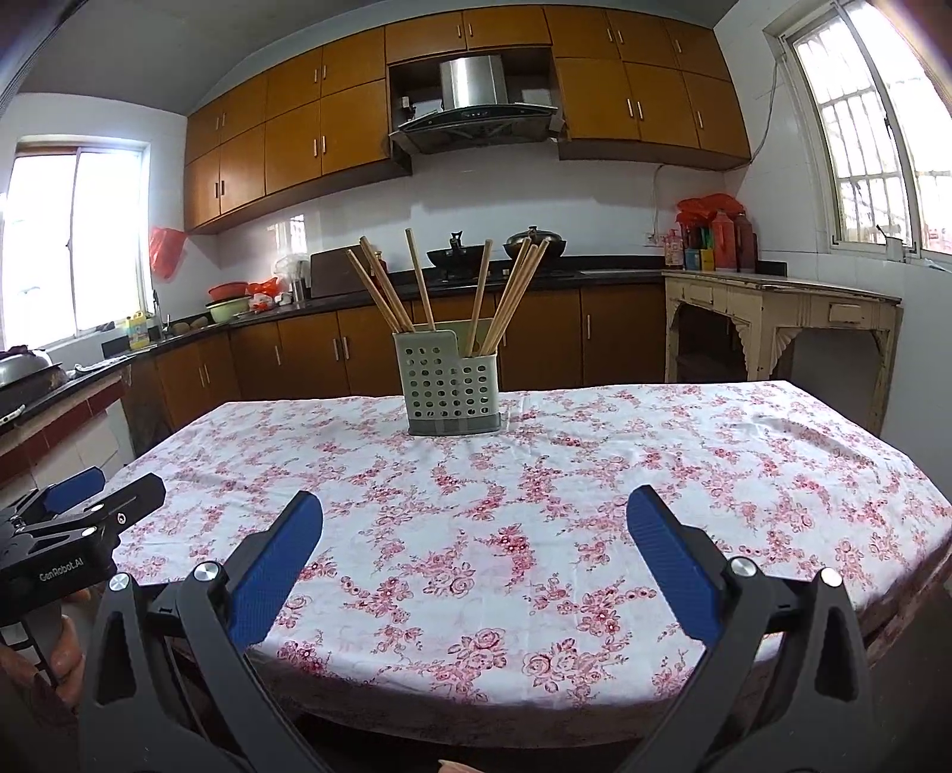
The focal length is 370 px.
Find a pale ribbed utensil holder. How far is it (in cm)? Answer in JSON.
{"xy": [451, 393], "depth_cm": 47.8}
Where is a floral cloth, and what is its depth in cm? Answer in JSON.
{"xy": [474, 597], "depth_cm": 23.3}
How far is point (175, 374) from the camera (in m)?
1.36
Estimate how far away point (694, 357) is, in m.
1.33
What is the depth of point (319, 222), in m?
2.10
